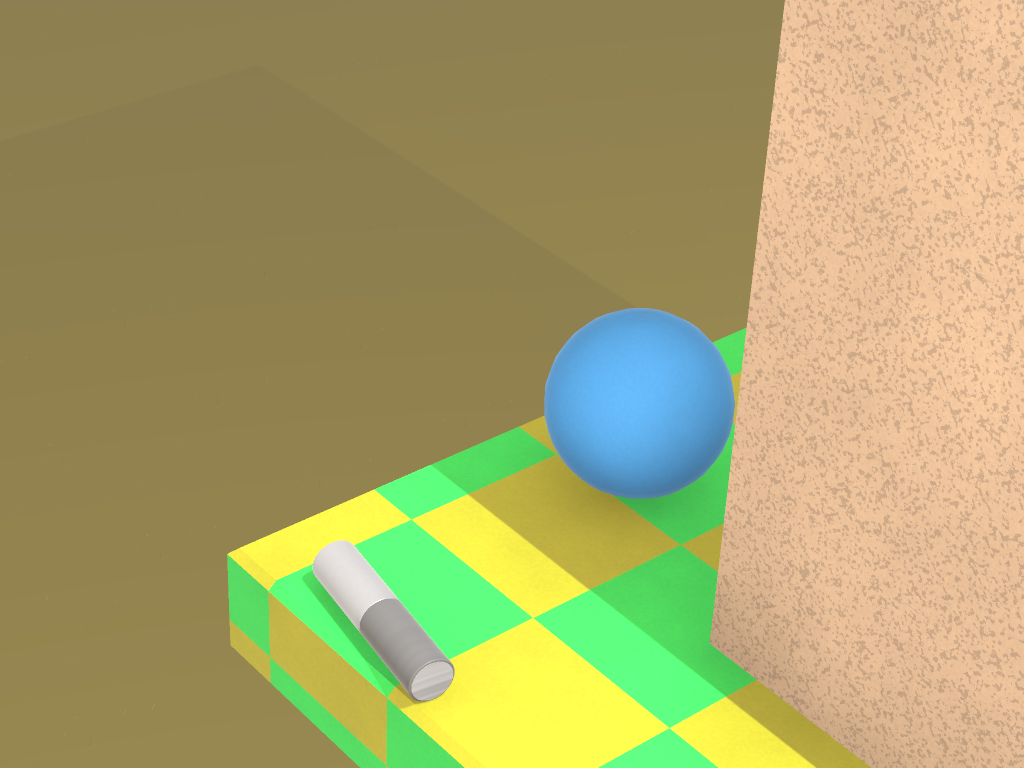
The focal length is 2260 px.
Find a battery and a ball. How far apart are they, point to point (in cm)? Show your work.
Battery: at (383, 621), depth ~ 45.9 cm
Ball: at (639, 403), depth ~ 48.6 cm
Offset in the image plane ~ 6.9 cm
Depth offset = 48.6 - 45.9 = 2.7 cm
Distance = sqrt(offset in the image plane**2 + depth offset**2) = sqrt(6.9**2 + 2.7**2) = 7.4 cm
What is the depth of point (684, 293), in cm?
236.0
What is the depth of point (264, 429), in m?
2.123
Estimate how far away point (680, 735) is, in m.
0.448
